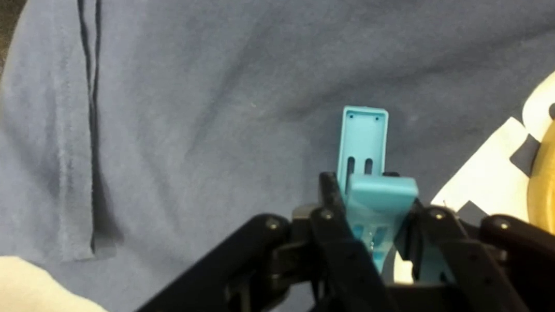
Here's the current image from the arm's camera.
Estimate the true distance between the dark blue cloth at 213,91 and pixel 536,160. I need it in cm. Roughly is fine.
17
Estimate the true distance between pixel 48,112 and pixel 385,192. I need it in cm. Roughly is fine.
18
Estimate the true distance between pixel 92,157 and pixel 262,52. I need it in cm. Roughly is fine.
11
Estimate the true distance between pixel 185,81 and pixel 224,189. I need it in cm. Roughly is fine.
6
I want to know how far pixel 385,192 is from the camera. I need it in cm. Roughly is fine.
13
camera to the dark blue cloth at 213,91 distance pls
I need it in cm. Roughly is fine.
20
